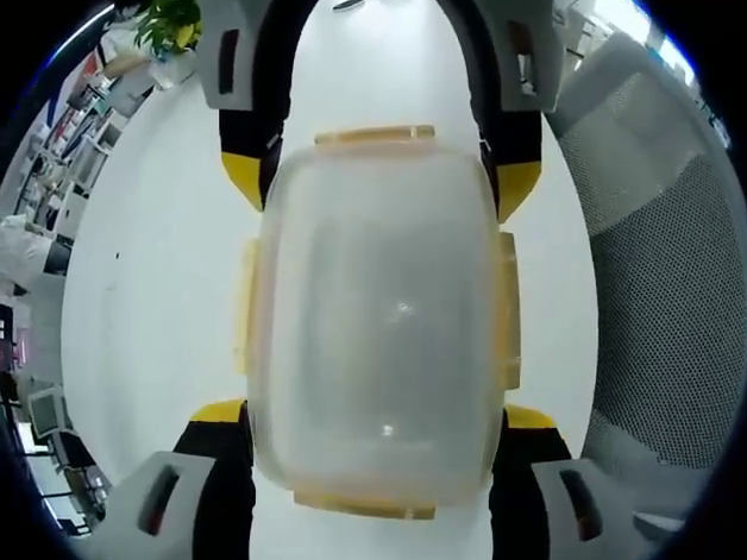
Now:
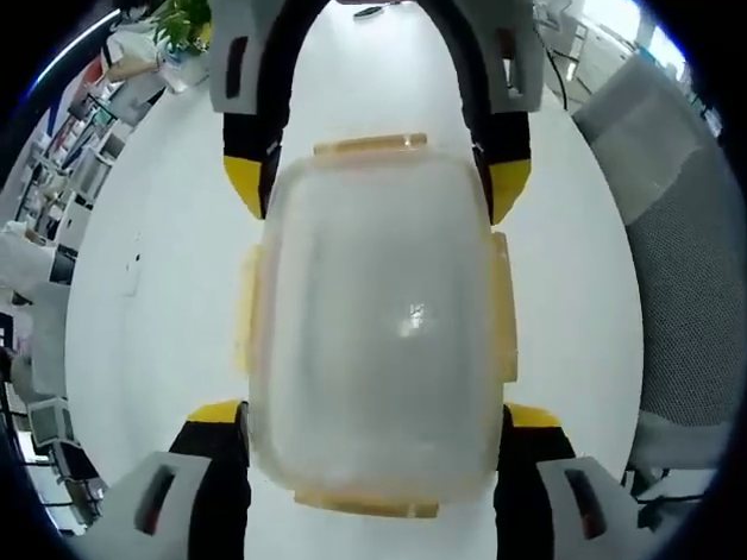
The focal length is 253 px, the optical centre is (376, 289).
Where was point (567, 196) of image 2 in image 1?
hidden
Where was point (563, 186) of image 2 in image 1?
hidden
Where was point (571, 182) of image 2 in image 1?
hidden
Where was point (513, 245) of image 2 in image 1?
hidden
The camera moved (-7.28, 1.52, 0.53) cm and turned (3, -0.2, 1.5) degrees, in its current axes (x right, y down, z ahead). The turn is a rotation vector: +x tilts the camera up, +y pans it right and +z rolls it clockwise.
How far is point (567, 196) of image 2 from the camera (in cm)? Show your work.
In image 1: hidden, so can't triangulate
Depth by eye: about 16.9 cm
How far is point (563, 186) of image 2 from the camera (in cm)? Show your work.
In image 1: hidden, so can't triangulate
Depth by eye: about 17.2 cm
